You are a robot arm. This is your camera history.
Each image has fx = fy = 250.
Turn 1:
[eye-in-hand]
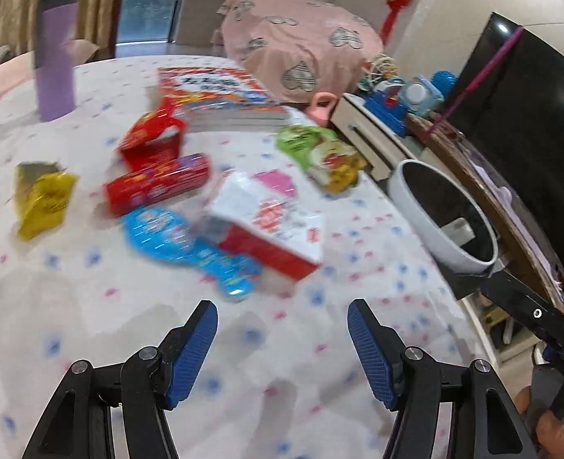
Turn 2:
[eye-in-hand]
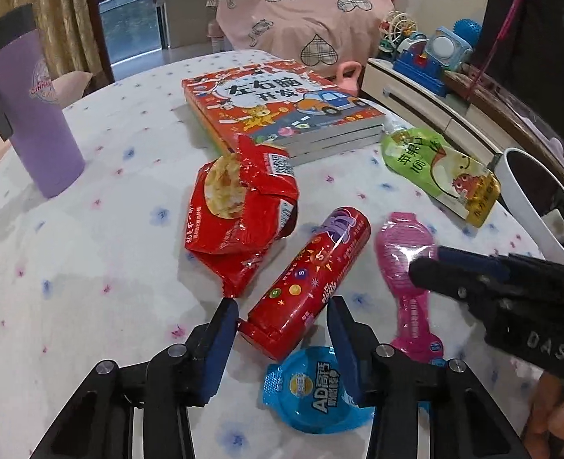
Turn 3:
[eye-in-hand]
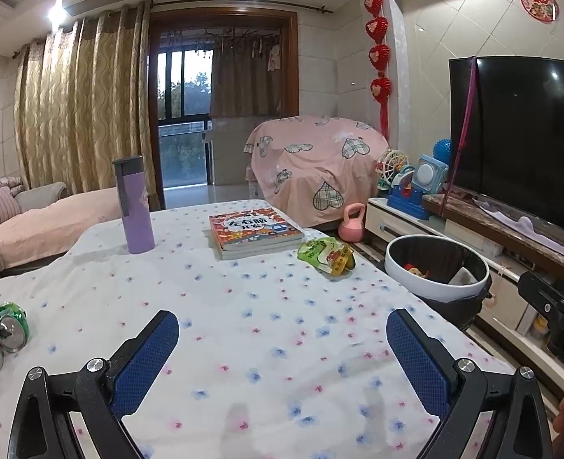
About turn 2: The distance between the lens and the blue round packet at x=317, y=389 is 10 cm.
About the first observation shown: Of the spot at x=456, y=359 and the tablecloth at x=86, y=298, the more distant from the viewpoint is the spot at x=456, y=359.
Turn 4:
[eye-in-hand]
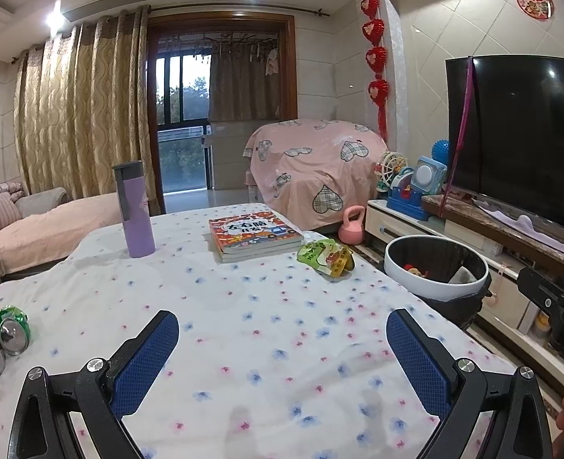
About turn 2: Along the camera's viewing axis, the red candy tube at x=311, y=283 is 12 cm out.
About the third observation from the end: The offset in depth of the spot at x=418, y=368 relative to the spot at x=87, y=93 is -114 cm.
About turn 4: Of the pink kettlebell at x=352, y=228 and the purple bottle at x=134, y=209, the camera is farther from the pink kettlebell.
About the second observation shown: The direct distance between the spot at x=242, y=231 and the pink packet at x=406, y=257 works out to 11 cm.
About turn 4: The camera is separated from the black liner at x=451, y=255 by 44 cm.
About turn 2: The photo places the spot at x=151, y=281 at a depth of 14 cm.
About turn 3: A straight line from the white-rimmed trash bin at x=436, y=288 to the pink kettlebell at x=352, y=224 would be 139 cm long.
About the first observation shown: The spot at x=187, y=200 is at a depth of 21 cm.
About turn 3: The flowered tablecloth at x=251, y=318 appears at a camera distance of 31 cm.
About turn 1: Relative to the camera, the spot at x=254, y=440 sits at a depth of 11 cm.
